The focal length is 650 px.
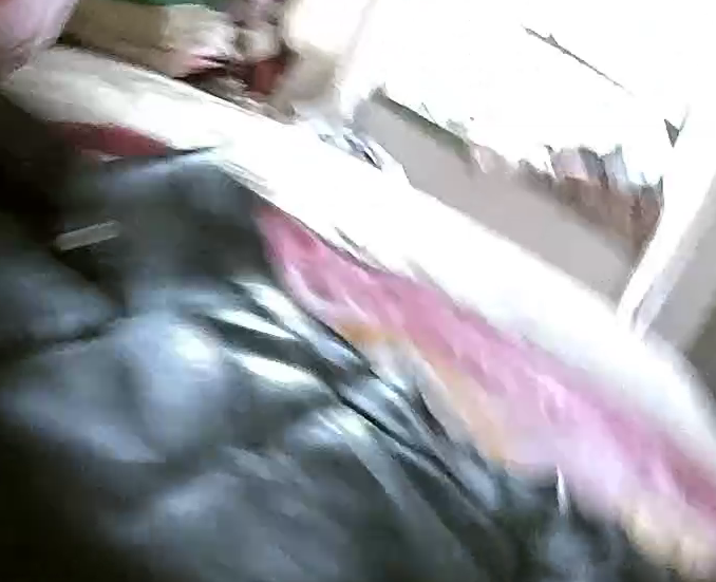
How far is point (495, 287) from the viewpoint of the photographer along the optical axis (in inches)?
40.87

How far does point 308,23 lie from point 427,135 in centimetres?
68.0

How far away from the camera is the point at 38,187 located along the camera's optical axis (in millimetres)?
136

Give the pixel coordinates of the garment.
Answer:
(220, 490)

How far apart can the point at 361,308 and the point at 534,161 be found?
241.0cm

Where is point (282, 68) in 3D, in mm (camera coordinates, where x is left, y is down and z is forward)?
(247, -893, 2490)

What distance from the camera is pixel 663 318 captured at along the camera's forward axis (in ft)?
8.56

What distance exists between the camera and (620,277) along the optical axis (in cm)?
278.0

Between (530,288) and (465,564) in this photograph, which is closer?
(465,564)

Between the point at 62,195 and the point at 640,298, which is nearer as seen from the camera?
the point at 62,195

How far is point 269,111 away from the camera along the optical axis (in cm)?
243.7

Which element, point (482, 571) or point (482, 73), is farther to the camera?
point (482, 73)

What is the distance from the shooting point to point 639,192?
2.71m

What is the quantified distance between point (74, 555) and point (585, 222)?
9.434ft

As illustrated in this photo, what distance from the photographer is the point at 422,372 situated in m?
0.50

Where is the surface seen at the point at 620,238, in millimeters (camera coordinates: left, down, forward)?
(-1185, -285, 2749)

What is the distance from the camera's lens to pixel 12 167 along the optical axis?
129 mm

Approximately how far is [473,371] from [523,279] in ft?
2.44
